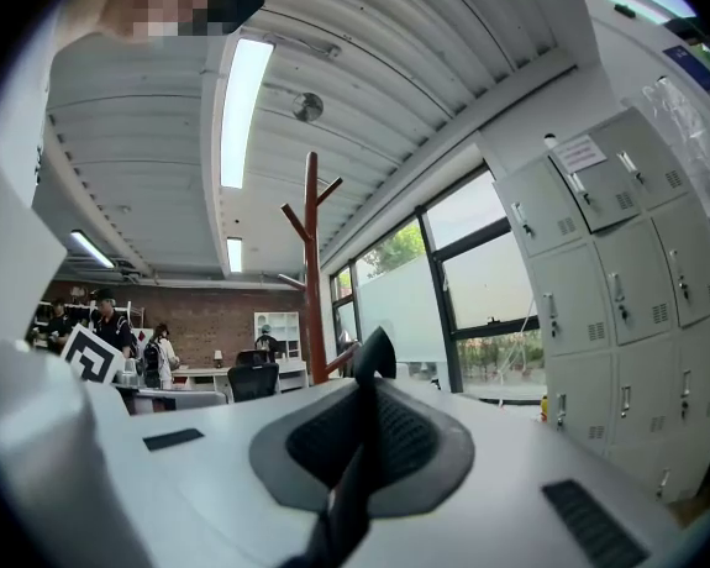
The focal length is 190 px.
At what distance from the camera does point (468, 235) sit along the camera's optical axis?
161.0 centimetres

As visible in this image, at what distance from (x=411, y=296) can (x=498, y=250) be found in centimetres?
113.7

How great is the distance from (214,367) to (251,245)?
2805mm

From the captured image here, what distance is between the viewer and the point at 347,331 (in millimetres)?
3699

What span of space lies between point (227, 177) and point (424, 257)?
2168 millimetres

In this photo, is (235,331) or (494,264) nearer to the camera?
(494,264)

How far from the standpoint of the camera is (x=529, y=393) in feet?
3.456

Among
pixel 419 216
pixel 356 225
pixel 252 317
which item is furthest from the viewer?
pixel 252 317

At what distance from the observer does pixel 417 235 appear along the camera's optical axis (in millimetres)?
2239

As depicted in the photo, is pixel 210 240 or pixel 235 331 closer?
pixel 210 240

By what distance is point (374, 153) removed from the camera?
5.803ft

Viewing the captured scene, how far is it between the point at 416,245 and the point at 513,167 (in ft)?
4.516

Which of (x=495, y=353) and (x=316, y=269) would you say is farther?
(x=495, y=353)

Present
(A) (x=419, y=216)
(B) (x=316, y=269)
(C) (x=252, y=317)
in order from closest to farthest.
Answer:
(B) (x=316, y=269)
(A) (x=419, y=216)
(C) (x=252, y=317)

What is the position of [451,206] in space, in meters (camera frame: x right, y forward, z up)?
(1.067, 1.834, 0.872)

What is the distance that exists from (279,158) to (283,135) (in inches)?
11.21

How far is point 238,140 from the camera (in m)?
1.055

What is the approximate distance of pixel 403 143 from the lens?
5.424 feet

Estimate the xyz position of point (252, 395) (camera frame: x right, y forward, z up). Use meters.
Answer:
(-1.068, 1.636, -1.138)

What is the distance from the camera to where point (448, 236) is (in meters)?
1.859

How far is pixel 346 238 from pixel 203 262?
3104 mm

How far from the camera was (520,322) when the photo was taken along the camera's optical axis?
3.827 ft

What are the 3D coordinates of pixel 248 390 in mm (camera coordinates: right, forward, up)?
(-1088, 1617, -1070)
